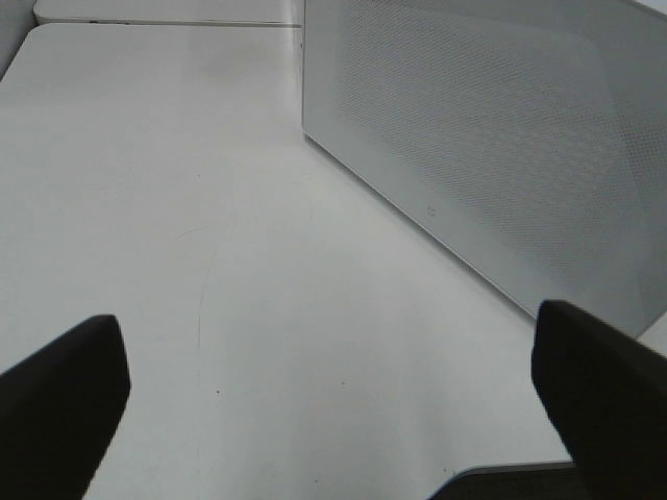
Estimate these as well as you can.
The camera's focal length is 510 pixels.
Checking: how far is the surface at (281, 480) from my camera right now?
about 13.4 inches
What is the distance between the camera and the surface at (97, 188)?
about 19.9 inches
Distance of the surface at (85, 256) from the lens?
about 17.8 inches
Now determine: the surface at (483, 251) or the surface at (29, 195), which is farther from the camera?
the surface at (29, 195)
